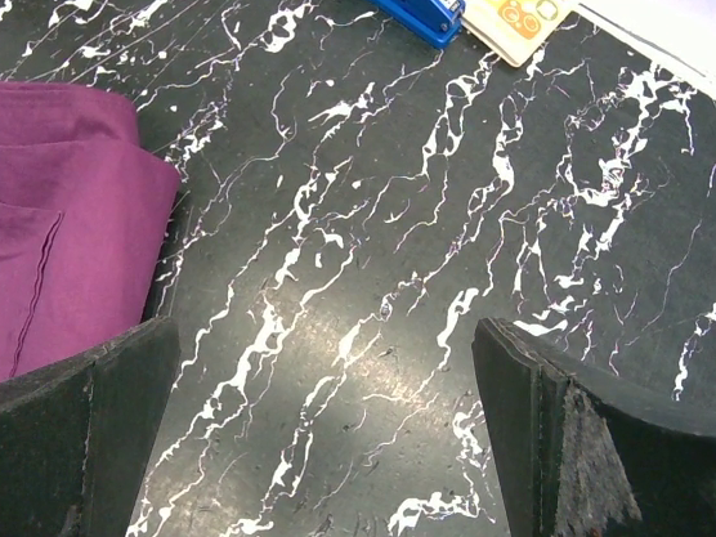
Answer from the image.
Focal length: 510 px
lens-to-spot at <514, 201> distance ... 16 inches
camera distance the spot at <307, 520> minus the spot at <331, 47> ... -3 inches
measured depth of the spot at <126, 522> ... 4 inches
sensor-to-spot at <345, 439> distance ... 14 inches
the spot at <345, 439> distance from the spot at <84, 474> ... 11 inches
